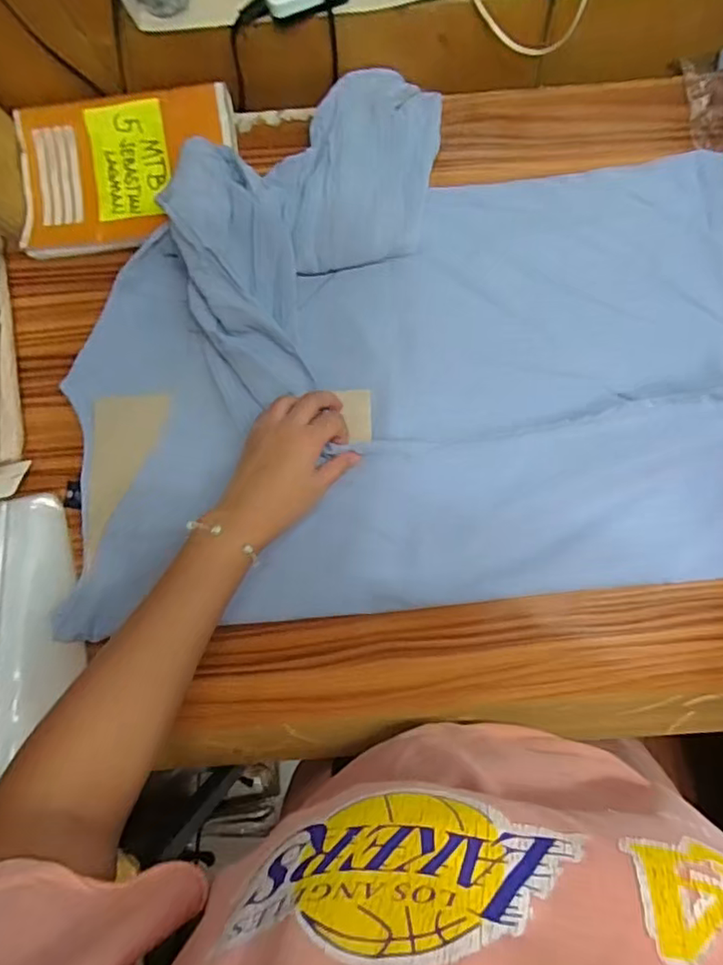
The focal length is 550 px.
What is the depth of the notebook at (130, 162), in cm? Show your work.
Opposite edges: (22, 177), (236, 148)
Actual span ~ 20.4 cm
Span in pixels = sqrt((236 - 22)**2 + (177 - 148)**2) = 216 px
Distance = focal length * actual span / span in pixels = 550 * 20.4 / 216 = 51.9 cm
